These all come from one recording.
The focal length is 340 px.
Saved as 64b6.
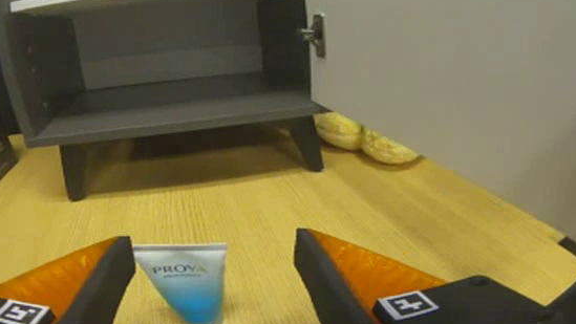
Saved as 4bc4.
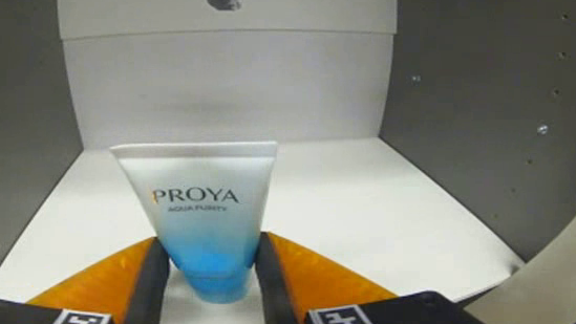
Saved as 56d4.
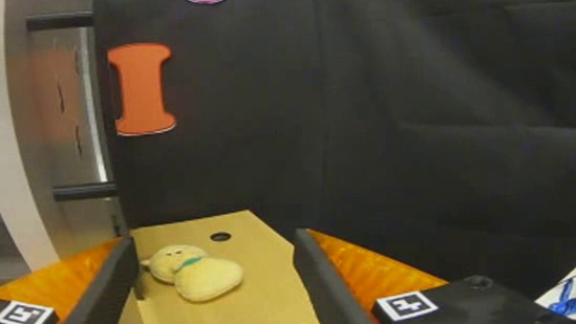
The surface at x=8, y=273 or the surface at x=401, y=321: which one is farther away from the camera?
the surface at x=8, y=273
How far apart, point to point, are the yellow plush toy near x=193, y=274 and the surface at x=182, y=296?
6.2cm
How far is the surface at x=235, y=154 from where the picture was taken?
109.6cm
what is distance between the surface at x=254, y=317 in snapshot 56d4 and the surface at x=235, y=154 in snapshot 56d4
62.7cm
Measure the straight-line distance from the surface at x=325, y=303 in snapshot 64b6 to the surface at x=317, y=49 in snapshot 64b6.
33.0cm
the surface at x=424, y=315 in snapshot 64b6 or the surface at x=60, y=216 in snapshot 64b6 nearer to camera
the surface at x=424, y=315 in snapshot 64b6
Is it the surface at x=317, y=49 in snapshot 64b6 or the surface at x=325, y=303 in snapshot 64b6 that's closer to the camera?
the surface at x=325, y=303 in snapshot 64b6
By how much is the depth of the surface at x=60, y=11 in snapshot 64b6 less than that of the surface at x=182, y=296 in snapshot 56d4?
31.0cm
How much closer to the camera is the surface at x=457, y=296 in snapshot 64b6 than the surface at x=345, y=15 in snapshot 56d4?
97.1cm
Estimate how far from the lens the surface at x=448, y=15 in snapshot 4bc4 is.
26.0cm
